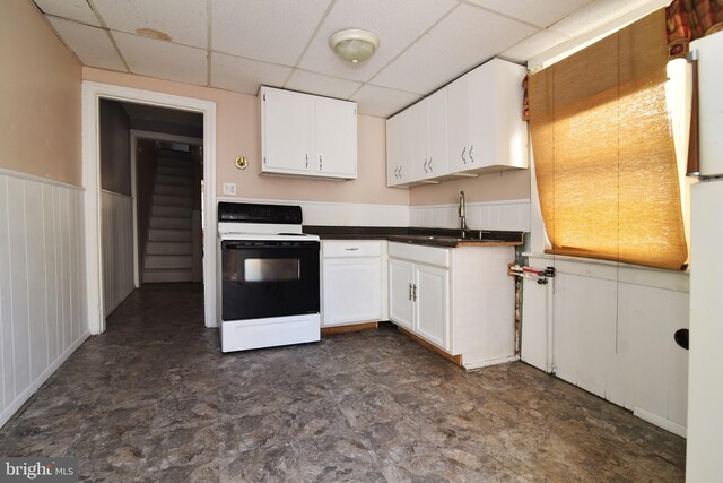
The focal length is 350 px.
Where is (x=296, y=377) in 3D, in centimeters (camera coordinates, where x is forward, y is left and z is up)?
(217, 40, -83)

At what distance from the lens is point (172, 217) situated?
627 cm

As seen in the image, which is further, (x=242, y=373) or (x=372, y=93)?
(x=372, y=93)

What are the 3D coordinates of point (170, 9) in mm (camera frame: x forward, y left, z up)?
(1989, 1076, 1301)

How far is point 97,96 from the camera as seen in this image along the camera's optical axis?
2861mm

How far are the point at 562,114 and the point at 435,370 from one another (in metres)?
1.76

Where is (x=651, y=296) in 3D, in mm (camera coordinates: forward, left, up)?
(1739, -1423, -272)

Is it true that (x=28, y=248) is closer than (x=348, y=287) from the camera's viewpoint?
Yes

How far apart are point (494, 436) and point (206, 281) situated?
260 cm

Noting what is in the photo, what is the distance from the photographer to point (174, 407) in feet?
5.88

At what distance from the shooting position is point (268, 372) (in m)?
2.23

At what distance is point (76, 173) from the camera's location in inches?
106

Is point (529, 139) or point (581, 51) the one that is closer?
point (581, 51)

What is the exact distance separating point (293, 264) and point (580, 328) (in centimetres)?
195

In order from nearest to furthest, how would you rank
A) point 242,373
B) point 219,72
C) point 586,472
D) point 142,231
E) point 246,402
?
1. point 586,472
2. point 246,402
3. point 242,373
4. point 219,72
5. point 142,231

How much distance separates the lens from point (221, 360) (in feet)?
7.95

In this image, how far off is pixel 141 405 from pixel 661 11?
3.15 metres

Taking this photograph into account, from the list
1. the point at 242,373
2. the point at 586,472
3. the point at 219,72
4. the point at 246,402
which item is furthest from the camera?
the point at 219,72

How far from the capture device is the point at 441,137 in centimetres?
288

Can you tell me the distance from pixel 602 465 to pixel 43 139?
10.9 feet

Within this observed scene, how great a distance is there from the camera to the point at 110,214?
3748 millimetres

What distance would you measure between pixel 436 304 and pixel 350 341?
80 centimetres

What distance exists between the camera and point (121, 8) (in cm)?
199
